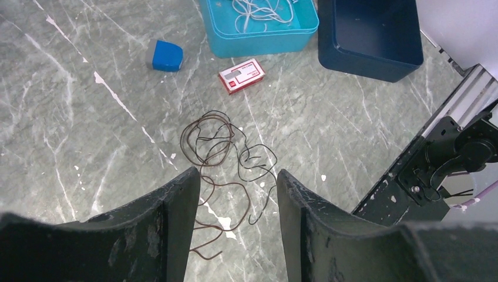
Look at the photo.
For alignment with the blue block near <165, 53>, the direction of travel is left.
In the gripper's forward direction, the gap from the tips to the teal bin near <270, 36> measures 31.3 cm.
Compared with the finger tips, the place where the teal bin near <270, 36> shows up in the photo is higher.
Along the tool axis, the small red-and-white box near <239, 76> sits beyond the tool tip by 26.7 cm.
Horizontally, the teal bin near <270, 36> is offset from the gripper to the right.
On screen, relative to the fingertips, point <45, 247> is lower.
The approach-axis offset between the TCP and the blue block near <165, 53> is 27.3 cm.
